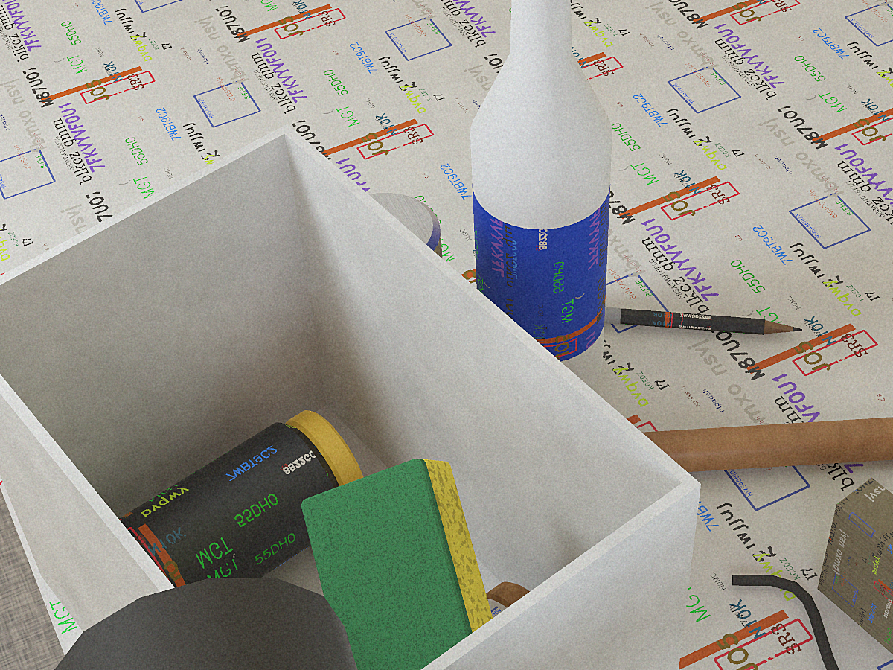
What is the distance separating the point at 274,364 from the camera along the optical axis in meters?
0.937

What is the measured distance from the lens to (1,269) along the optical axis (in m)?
1.087

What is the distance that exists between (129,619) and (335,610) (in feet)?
1.252

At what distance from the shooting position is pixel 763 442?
933 millimetres

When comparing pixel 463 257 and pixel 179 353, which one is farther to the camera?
pixel 463 257

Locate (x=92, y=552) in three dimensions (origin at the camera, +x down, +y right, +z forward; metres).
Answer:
(0.098, -0.159, 0.735)

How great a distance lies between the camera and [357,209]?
2.639 feet

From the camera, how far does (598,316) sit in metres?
0.956

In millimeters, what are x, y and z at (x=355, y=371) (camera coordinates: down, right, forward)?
(21, -51, 922)

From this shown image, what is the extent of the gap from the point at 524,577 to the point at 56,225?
1.449ft

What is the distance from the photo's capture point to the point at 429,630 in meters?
0.730

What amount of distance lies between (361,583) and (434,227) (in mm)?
249

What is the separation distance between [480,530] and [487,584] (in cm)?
3.4

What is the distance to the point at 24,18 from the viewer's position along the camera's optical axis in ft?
4.171

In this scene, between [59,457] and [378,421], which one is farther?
[378,421]

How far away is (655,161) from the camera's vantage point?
3.709ft

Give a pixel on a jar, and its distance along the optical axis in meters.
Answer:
(244, 504), 0.865 meters

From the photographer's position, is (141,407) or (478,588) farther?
(141,407)
